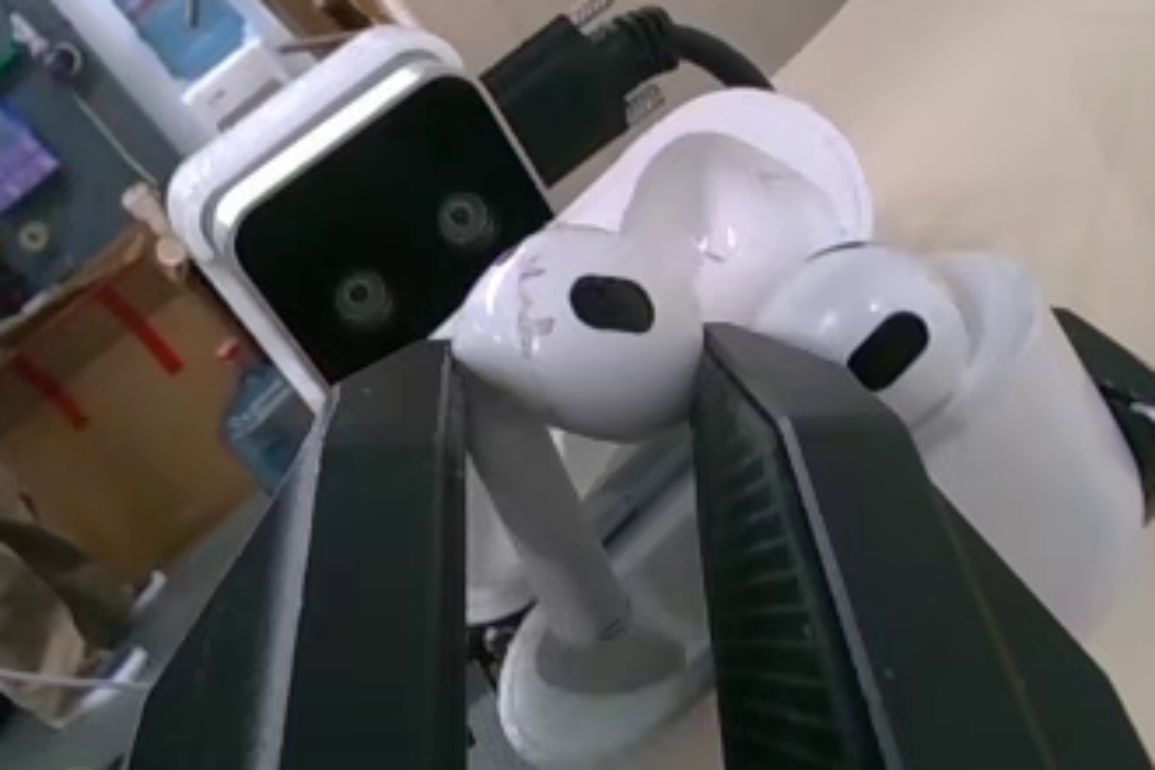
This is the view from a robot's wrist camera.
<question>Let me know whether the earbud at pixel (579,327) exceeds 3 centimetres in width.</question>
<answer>no</answer>
